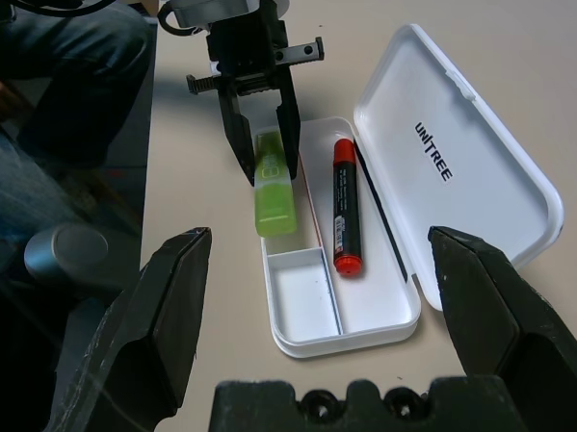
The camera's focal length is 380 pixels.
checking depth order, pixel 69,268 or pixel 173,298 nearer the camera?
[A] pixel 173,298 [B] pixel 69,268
[A] pixel 173,298
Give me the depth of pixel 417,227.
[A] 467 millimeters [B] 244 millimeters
[B] 244 millimeters
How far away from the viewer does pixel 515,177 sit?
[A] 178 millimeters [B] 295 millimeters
[A] 178 millimeters
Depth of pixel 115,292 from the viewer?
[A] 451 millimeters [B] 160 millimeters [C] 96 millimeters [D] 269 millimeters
[A] 451 millimeters
